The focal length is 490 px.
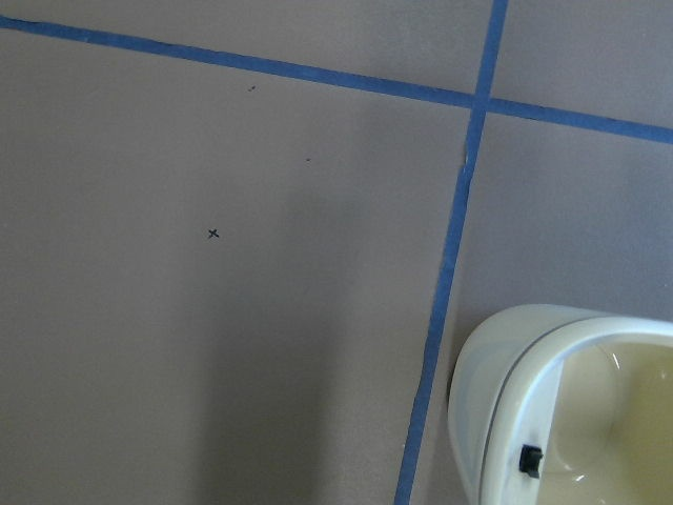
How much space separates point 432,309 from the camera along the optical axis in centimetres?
33.6

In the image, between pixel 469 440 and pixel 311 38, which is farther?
pixel 311 38

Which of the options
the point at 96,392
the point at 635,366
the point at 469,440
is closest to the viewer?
the point at 469,440

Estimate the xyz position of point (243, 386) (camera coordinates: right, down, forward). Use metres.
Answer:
(-0.067, 0.096, 0.343)

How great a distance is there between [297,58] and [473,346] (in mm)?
231

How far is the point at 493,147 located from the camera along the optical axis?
33.6 cm

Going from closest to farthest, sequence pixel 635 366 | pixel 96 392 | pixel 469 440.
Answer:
pixel 469 440 → pixel 635 366 → pixel 96 392

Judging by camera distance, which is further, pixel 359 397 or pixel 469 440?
pixel 359 397

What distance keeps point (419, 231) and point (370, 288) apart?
5.2 cm

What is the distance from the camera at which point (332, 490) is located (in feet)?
1.11

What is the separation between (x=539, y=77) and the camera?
1.099 feet

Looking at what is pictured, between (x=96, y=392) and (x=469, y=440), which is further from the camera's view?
(x=96, y=392)

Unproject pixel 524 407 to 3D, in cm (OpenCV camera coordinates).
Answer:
(7.6, 6.4, 19.9)

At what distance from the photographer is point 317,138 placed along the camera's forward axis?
34.3 centimetres

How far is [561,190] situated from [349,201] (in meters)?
0.14

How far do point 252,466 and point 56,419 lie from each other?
0.483 ft

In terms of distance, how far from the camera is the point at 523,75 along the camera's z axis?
0.34 metres

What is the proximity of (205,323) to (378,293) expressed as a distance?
0.12 meters

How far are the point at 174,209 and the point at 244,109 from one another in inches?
3.44

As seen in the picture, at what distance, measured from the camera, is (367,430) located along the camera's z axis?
1.106 ft

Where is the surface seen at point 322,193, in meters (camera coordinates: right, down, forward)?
(-0.011, -0.041, 0.342)

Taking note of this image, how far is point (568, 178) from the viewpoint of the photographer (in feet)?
1.09

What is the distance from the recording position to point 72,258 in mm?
352
